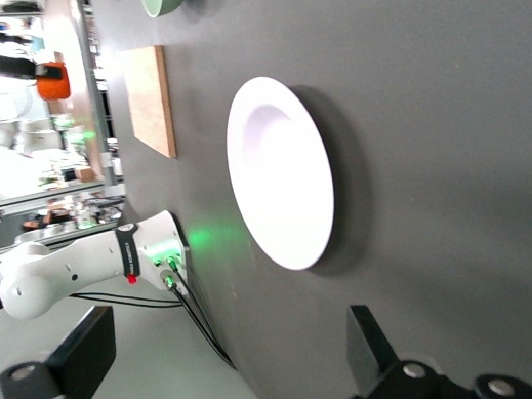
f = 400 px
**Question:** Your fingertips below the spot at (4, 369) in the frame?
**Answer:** No.

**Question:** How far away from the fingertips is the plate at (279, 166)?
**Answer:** Around 328 millimetres, I'd say.

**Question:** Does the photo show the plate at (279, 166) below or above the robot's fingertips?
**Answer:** The plate at (279, 166) appears above the robot's fingertips in the photo.

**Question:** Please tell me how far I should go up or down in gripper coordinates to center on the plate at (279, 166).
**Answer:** You'd move 38 millimetres up.

